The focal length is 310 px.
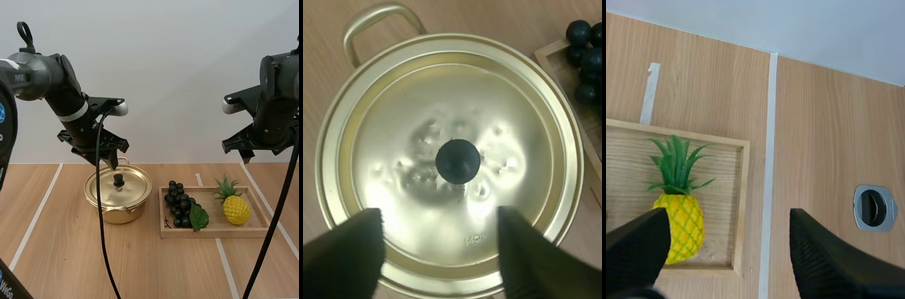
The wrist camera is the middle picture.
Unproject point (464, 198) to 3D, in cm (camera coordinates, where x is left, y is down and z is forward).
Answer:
(-0.8, 3.1, 19.7)

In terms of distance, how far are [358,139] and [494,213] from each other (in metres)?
0.099

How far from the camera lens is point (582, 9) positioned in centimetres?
29.0

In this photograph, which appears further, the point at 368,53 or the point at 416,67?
the point at 368,53

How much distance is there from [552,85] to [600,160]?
105 mm

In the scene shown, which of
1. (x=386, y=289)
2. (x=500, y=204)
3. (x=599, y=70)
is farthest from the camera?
(x=386, y=289)

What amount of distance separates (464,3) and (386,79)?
13.3 cm

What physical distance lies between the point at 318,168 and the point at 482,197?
10.3 cm

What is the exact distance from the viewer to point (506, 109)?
208mm

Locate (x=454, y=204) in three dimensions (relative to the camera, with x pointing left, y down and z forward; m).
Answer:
(-0.002, 0.035, 0.197)

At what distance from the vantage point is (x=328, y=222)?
0.639 ft

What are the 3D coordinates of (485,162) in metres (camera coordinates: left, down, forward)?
(-0.021, 0.008, 0.199)

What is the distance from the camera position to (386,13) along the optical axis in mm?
189

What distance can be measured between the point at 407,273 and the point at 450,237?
3.4 centimetres

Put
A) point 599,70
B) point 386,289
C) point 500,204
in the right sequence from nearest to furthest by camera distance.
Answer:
point 500,204, point 599,70, point 386,289

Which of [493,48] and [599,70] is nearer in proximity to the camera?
[493,48]

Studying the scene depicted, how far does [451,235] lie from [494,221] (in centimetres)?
2.8

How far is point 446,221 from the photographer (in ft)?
0.648

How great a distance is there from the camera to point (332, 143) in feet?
0.652

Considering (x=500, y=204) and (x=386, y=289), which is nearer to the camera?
(x=500, y=204)

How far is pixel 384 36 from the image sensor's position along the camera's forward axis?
28.0 centimetres

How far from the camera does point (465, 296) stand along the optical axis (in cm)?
19.4

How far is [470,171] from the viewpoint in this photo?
0.581ft
